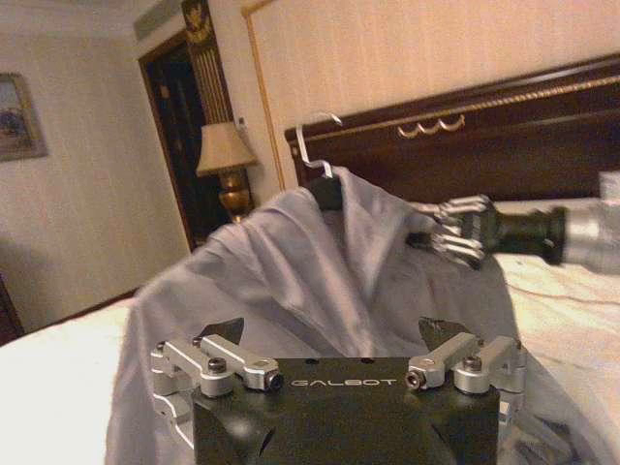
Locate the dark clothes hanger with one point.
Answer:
[325,189]

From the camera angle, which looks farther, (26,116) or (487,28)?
(26,116)

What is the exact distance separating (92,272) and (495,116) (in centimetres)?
330.7

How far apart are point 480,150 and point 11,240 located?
3320 mm

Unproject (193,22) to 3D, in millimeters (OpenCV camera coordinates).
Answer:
(-886, -1604, 2828)

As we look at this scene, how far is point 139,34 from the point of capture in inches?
133.43

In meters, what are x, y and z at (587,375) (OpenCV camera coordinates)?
(0.498, 0.250, 0.683)

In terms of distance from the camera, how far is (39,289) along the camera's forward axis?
3041 millimetres

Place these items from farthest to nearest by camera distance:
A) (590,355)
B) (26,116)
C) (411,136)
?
1. (26,116)
2. (411,136)
3. (590,355)

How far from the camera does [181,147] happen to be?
12.183 feet

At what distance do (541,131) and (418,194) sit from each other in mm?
647

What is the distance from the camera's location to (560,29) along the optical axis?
1493 mm

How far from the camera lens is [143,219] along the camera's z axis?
3.655m

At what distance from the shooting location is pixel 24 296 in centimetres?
297.3

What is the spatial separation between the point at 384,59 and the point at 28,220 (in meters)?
2.897

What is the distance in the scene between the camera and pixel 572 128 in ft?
4.989

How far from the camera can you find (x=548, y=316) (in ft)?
2.758

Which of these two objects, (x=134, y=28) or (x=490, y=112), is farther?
(x=134, y=28)
